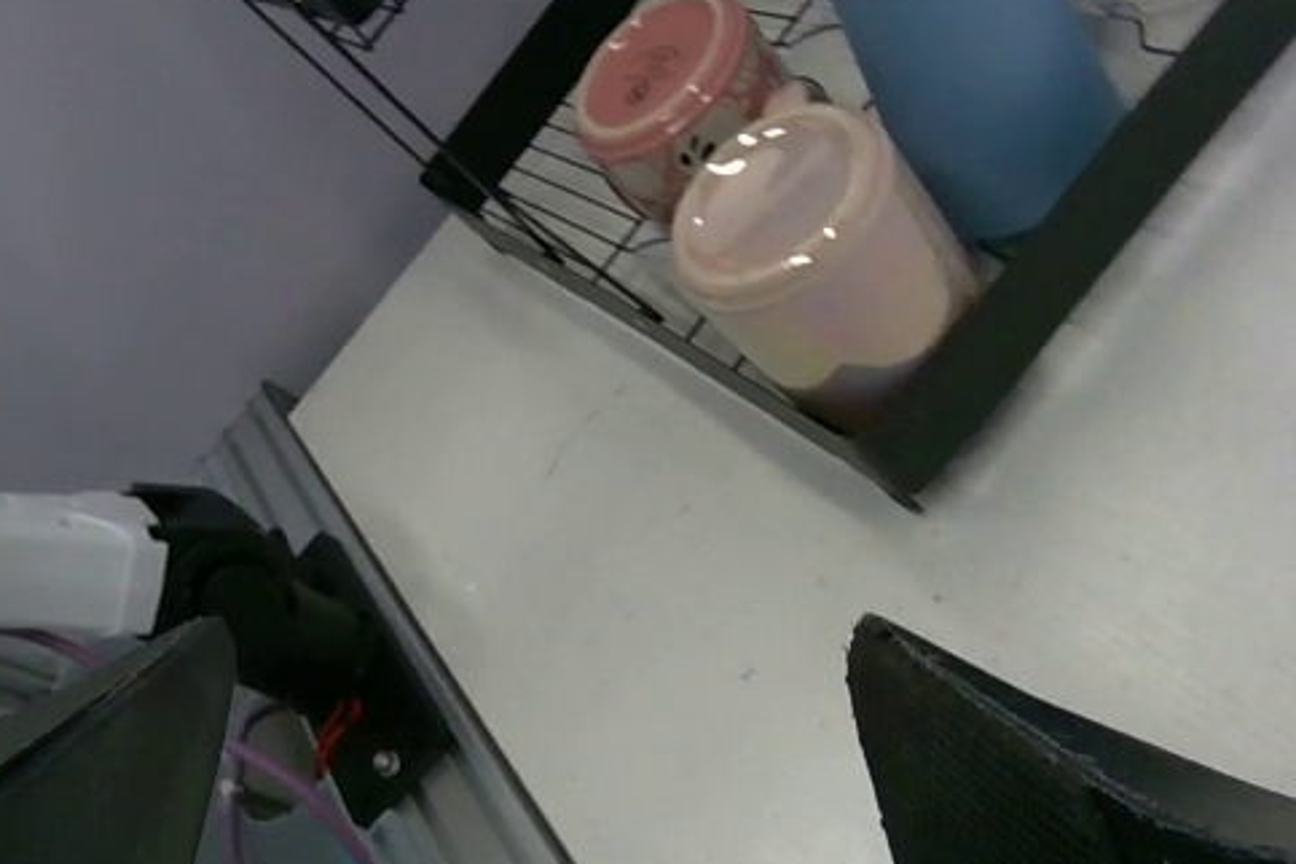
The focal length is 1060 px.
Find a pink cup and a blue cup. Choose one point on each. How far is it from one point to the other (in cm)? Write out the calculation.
Pink cup: at (688, 73), depth ≈ 40.9 cm
Blue cup: at (996, 100), depth ≈ 37.6 cm
Gap across the image ≈ 10.9 cm
Depth gap = 40.9 - 37.6 = 3.3 cm
Straight-line distance = √(gap across the image² + depth gap²) = √(10.9² + 3.3²) = 11.4 cm
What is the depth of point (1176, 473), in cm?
37.2
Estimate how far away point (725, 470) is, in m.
0.502
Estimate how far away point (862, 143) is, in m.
0.336
